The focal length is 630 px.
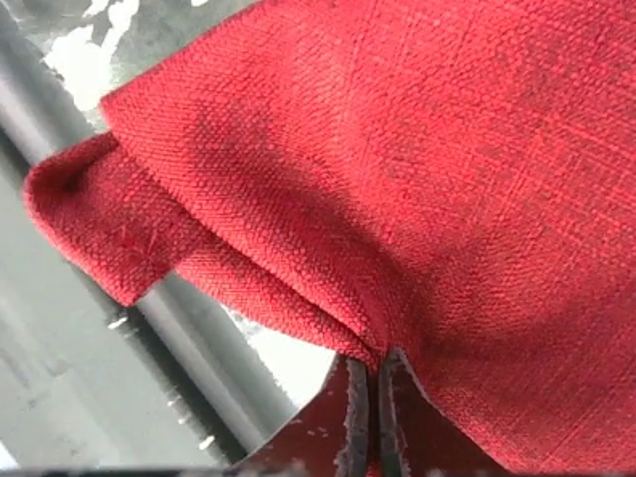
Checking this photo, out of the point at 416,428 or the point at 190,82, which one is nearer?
the point at 416,428

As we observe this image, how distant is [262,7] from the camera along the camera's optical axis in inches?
4.22

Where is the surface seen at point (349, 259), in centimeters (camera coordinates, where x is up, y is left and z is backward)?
(-0.4, -0.6, -12.2)

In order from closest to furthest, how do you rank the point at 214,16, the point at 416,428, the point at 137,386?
the point at 416,428
the point at 214,16
the point at 137,386

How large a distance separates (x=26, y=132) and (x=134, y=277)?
10.9cm

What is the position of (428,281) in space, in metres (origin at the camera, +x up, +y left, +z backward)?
(-0.009, -0.022, -0.126)

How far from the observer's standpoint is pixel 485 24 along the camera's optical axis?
98 millimetres

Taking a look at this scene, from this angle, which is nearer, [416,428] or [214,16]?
[416,428]

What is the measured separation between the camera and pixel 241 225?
11.7 cm

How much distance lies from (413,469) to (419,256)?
0.056 m

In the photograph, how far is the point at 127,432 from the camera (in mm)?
224

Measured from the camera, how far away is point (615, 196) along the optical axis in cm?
10.3

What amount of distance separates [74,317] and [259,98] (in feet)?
0.442

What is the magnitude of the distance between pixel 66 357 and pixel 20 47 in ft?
0.336

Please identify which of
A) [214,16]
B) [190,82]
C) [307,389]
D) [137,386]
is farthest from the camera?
[137,386]

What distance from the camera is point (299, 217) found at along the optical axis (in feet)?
0.392

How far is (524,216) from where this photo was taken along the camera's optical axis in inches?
4.39

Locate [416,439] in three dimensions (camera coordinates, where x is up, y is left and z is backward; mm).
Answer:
(-28, -14, -86)

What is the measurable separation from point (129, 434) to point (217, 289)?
12.7 cm

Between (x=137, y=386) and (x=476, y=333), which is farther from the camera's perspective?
(x=137, y=386)

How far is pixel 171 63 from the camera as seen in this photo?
0.114 metres

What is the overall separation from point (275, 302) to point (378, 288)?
2.0cm

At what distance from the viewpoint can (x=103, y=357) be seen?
21.6 cm
